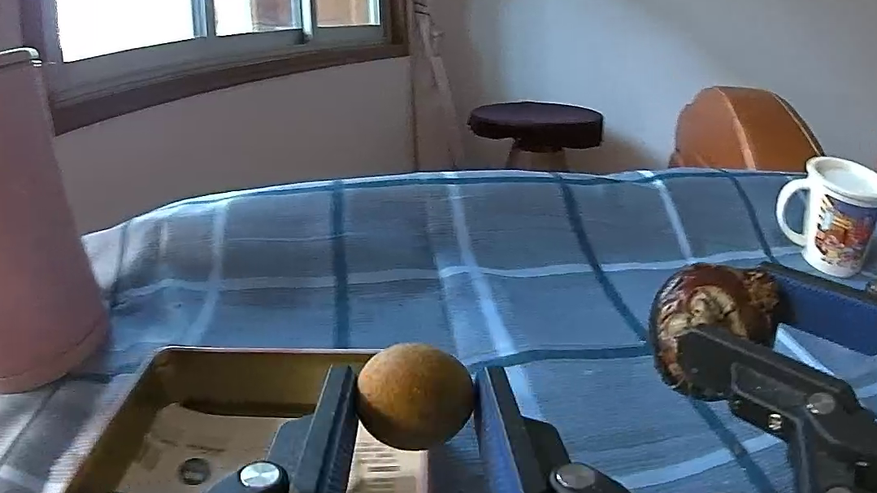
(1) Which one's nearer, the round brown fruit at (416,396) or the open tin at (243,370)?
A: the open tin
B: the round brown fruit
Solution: B: the round brown fruit
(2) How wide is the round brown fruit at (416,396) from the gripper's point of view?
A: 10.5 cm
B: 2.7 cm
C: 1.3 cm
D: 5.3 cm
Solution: B: 2.7 cm
